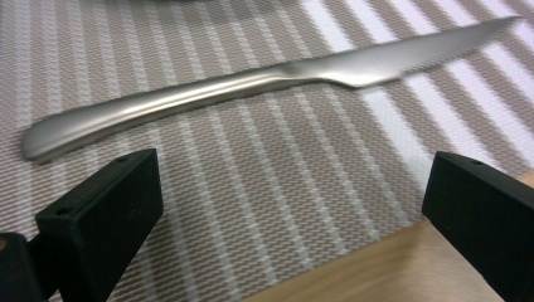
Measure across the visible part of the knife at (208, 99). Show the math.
True span ≈ 21.6 cm
Edges: (22, 143), (499, 32)
Apparent span = √((499 − 22)² + (143 − 32)²) = 490 px
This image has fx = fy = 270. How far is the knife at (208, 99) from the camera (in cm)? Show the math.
Depth = focal length × true span ÷ apparent span = 270 × 21.6 ÷ 490 = 11.9 cm
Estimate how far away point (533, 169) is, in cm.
10.5
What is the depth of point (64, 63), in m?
0.128
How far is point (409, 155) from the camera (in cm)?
10.8
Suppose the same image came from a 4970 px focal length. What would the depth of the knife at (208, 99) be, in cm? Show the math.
Depth = focal length × true span ÷ apparent span = 4970 × 21.6 ÷ 490 = 219.1 cm
